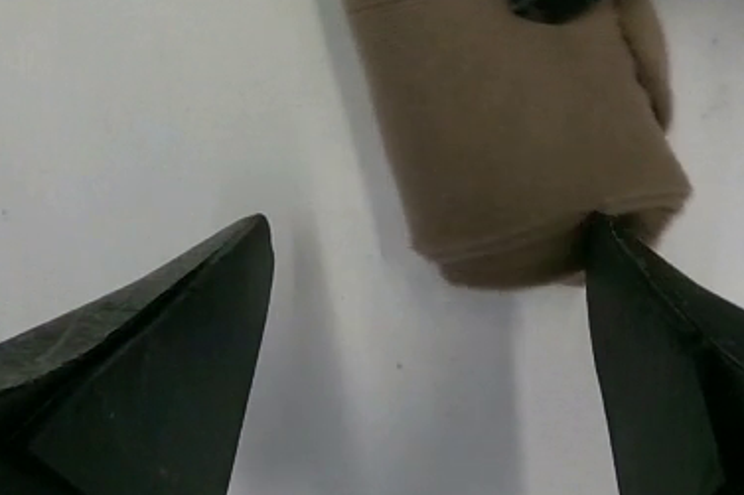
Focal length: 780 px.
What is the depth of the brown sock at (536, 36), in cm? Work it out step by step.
Real span ≈ 5.9 cm
Opposite edges: (369, 85), (650, 4)
Span in pixels = √((650 - 369)² + (85 - 4)²) = 292 px
Distance from the camera = focal length × real span / span in pixels = 780 × 5.9 / 292 = 15.8 cm
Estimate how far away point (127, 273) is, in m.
0.175
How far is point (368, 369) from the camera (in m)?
0.191
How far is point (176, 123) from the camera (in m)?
0.170
